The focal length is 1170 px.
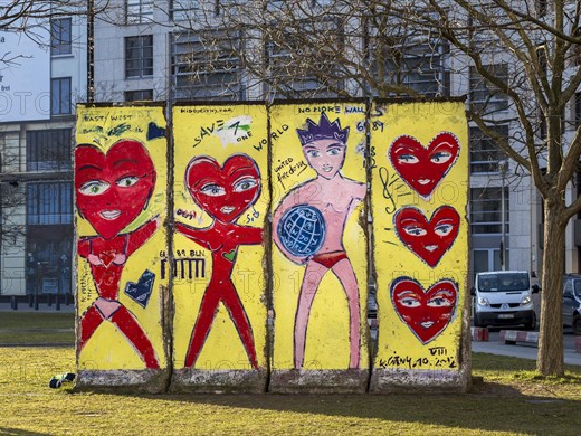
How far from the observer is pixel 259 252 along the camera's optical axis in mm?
14622

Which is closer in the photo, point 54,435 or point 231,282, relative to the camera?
point 54,435

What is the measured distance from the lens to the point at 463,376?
14398mm

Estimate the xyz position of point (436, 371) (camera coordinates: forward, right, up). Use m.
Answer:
(14.39, 1.79, -1.88)

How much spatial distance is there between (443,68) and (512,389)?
5705 mm

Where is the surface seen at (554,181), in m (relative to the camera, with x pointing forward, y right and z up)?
(16.37, 3.68, 0.51)

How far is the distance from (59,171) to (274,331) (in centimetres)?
4108

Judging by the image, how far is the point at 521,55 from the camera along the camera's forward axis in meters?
15.9

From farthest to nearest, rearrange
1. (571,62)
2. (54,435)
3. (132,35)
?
(132,35), (571,62), (54,435)

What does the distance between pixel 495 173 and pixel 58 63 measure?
26818 millimetres

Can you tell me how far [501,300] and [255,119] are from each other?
70.4ft

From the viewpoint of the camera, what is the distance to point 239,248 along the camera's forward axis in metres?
14.6

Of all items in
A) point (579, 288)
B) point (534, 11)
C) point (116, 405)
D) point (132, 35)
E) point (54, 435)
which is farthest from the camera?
point (132, 35)

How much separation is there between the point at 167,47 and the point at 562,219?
3861cm

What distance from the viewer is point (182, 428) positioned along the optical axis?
11.3 meters

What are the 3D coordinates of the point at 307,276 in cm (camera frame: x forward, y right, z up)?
(1453, 21, -73)

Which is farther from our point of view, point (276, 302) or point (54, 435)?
point (276, 302)

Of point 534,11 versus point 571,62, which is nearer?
point 534,11

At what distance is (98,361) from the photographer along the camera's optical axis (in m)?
14.6

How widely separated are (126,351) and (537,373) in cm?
584

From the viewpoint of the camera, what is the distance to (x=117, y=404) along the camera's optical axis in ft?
43.8

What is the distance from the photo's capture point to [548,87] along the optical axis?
53.2 feet

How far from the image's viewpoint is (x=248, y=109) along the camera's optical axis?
48.4 feet
